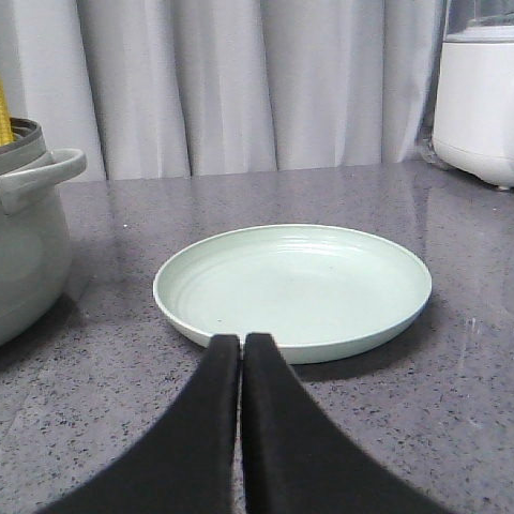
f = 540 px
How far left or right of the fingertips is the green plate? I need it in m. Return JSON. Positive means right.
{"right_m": 0.073}

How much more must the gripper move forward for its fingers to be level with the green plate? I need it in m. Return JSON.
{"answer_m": 0.262}

